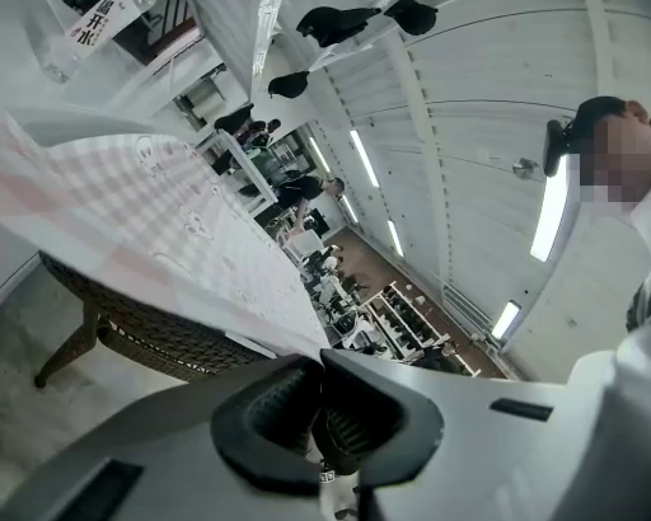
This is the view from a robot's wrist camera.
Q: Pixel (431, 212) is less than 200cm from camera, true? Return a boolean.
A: False
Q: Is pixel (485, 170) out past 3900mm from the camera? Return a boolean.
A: False
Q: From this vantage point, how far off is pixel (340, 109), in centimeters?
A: I'd say 311.3cm.
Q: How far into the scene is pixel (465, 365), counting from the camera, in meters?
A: It's 2.800m away.
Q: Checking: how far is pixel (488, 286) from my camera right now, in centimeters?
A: 255.7cm from the camera.
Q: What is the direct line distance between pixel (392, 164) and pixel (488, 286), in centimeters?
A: The distance is about 258.4cm.
